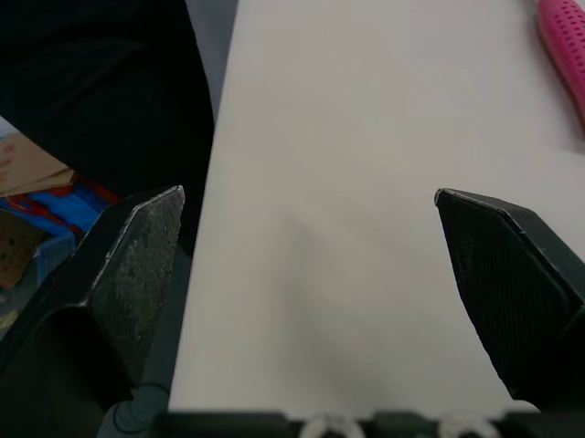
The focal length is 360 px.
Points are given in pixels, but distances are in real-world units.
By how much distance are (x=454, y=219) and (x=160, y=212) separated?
7.2 cm

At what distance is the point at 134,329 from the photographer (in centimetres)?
6.6

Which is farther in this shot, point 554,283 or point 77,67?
point 77,67

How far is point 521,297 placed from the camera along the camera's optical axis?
6.4 cm

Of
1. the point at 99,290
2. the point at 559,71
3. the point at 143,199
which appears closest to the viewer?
the point at 99,290

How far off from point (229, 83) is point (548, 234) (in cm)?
23.6

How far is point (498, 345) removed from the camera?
0.230 ft

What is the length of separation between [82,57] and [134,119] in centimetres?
8.0

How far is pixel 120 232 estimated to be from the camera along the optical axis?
0.213 ft

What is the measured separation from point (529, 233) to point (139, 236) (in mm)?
74

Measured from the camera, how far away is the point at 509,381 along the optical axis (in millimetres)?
67

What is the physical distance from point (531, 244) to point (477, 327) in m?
0.025

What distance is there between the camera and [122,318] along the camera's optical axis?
6.2 cm

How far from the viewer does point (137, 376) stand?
0.217 ft

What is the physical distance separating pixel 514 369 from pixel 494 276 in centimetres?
1.7

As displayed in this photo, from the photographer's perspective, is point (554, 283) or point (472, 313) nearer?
point (554, 283)

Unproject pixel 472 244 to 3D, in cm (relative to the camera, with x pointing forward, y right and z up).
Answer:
(8.0, 4.1, -0.5)

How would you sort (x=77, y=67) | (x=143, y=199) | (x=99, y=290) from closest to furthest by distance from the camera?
(x=99, y=290) < (x=143, y=199) < (x=77, y=67)

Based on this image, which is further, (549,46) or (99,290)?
(549,46)

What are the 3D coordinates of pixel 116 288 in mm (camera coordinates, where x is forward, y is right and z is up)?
(61, -30, -12)

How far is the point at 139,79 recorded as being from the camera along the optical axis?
0.413 metres

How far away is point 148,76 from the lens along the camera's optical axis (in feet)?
1.374

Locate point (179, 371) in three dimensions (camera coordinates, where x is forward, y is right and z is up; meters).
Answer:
(0.147, -0.047, -0.063)
